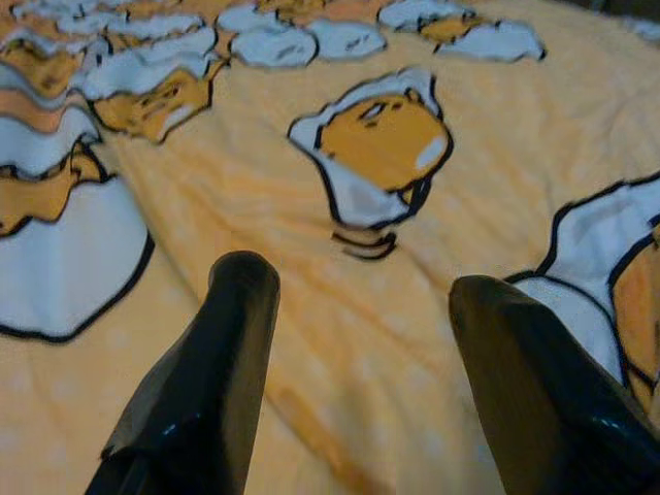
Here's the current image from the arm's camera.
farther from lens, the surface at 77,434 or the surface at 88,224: The surface at 88,224
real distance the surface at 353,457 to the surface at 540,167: 0.255 m
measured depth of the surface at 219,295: 0.081 m
